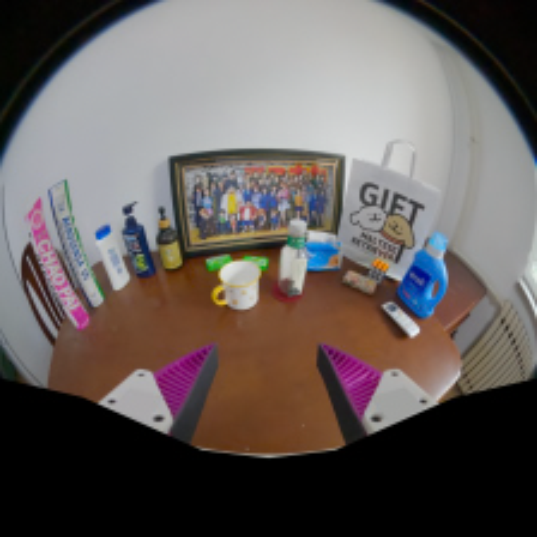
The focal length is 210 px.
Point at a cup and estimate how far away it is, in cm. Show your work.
Location: (248, 293)
Edge pixels: (236, 262), (236, 308)
Apparent size = 308 - 262 = 46 px
True size: about 11.4 cm
Distance from the camera = focal length * true size / apparent size = 210 * 11.4 / 46 = 52.0 cm
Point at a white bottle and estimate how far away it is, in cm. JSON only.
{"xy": [113, 260], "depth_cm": 48.5}
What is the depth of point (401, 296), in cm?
54.1
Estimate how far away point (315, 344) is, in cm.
43.4
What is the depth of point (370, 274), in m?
0.606
